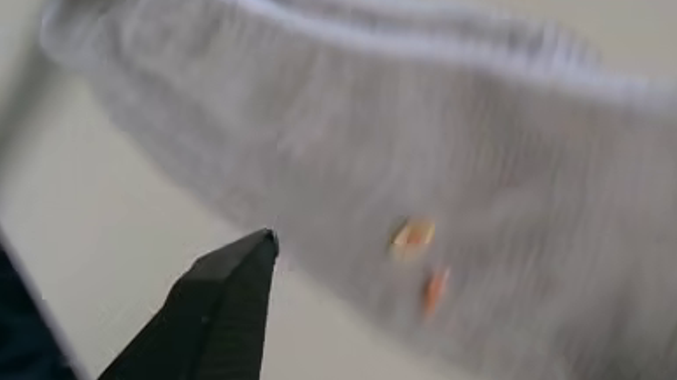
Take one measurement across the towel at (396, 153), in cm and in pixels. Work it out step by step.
Real span: about 13.3 cm
Opposite edges: (308, 272), (502, 14)
Span in the image = sqrt((502 - 308)^2 + (272 - 14)^2) = 323 px
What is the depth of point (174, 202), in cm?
35.2
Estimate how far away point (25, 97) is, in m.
0.448
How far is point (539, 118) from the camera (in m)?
0.257
